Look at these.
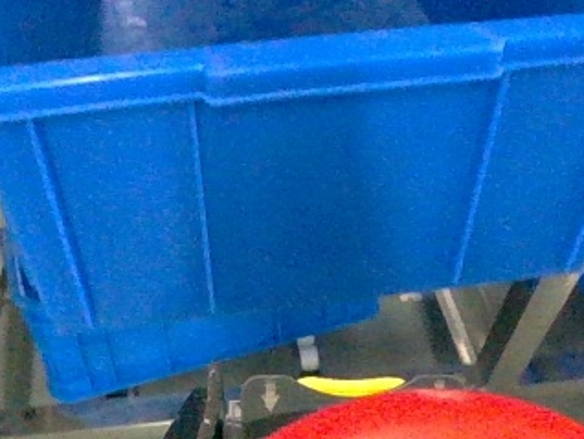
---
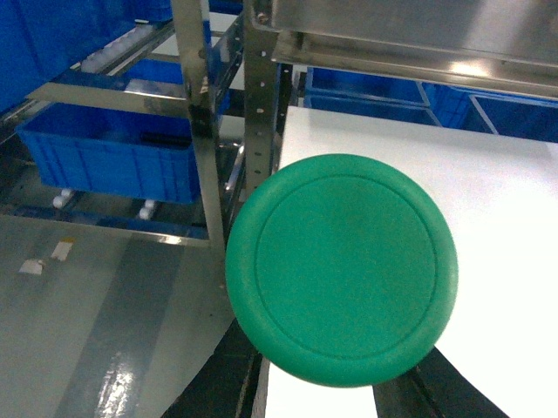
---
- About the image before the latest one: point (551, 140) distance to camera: 36.2 cm.
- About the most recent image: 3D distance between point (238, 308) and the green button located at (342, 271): 2.0 cm.
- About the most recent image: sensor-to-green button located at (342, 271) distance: 6.3 cm.
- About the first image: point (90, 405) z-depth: 87.3 cm.
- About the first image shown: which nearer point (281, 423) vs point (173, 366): Point (281, 423).
